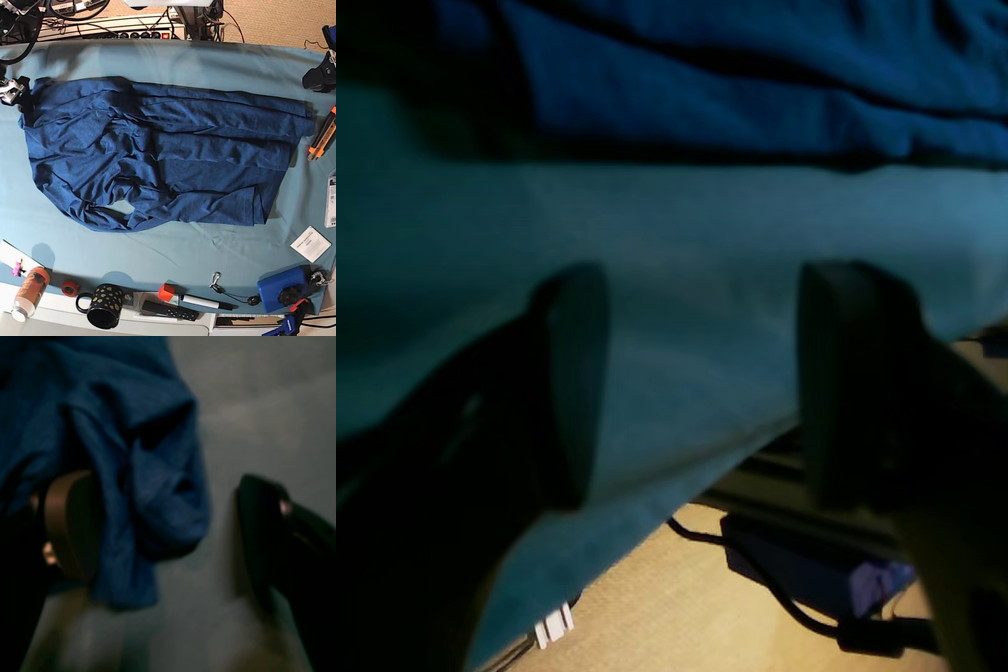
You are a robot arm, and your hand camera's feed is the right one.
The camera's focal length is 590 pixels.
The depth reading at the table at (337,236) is twelve centimetres.
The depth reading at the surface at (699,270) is eighteen centimetres.
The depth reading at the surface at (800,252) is twenty-one centimetres.
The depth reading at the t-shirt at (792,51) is nineteen centimetres.
